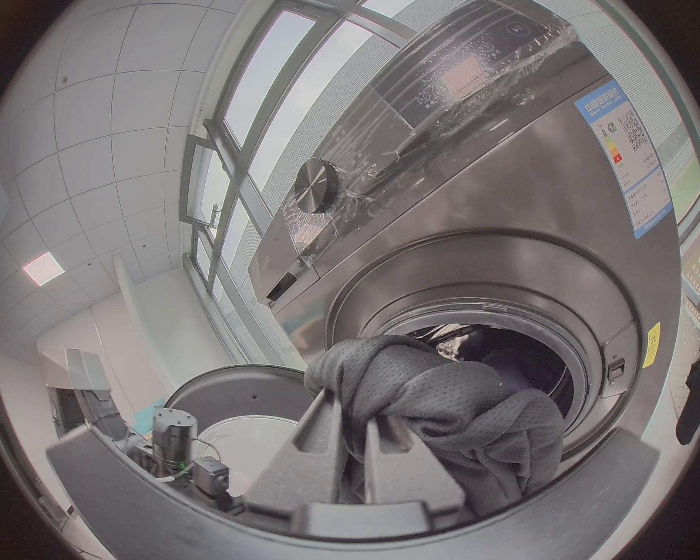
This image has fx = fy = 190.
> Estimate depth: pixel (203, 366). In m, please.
Roughly 2.60 m.
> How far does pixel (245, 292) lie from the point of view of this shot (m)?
Maybe 2.29 m.
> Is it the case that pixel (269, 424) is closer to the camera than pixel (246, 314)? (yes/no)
Yes
